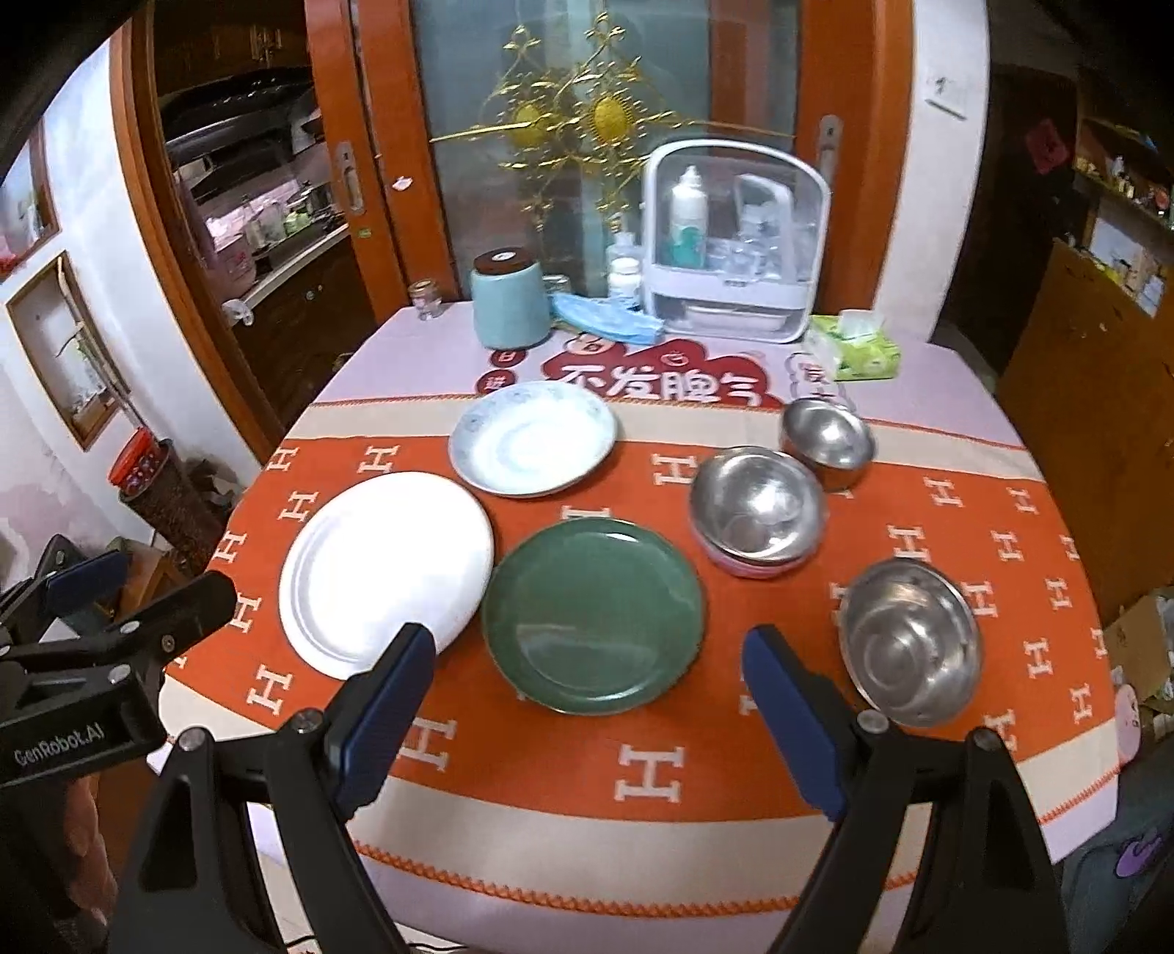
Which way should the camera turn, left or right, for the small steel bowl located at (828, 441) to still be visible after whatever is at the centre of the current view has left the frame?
Right.
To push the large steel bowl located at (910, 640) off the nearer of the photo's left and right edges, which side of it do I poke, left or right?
Left.
